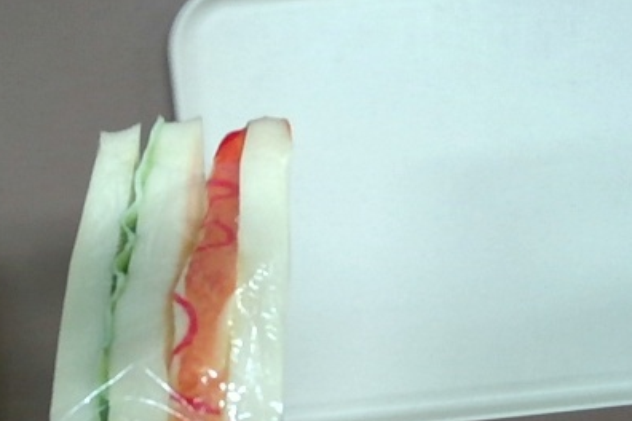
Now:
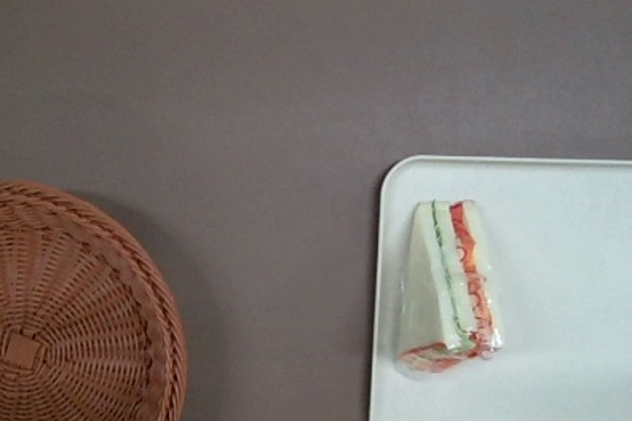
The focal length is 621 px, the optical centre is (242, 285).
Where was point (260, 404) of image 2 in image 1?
hidden
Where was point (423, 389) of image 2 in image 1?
[286, 344]
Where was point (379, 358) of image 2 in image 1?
hidden
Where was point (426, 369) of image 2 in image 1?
hidden
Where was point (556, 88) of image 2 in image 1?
out of view
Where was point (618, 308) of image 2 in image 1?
[558, 190]
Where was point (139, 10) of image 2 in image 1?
out of view
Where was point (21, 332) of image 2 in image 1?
out of view
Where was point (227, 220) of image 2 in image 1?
out of view
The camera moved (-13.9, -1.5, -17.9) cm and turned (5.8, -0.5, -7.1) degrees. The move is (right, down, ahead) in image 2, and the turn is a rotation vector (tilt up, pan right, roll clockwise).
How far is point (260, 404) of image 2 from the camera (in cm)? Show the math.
In image 1: hidden, so can't triangulate
Depth ≈ 56.2 cm
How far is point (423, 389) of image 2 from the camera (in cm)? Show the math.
In image 1: (286, 344)
Lens distortion: small
Corrected for the turn = (286, 344) rotated by (-5.8, 0.5, 7.1) degrees = (280, 414)
Parallax in x = 280 - 423 = -143 px
Pixels from centre = 280 - 242 = 38 px
Depth = (focal length · move right - pixels from centre · move ahead) / parallax = (621 · (-13.9) - 38 · (-17.9)) / (-143) = (-8631.9 - (-680.2)) / (-143) = -7951.7 / (-143) = 55.6 cm
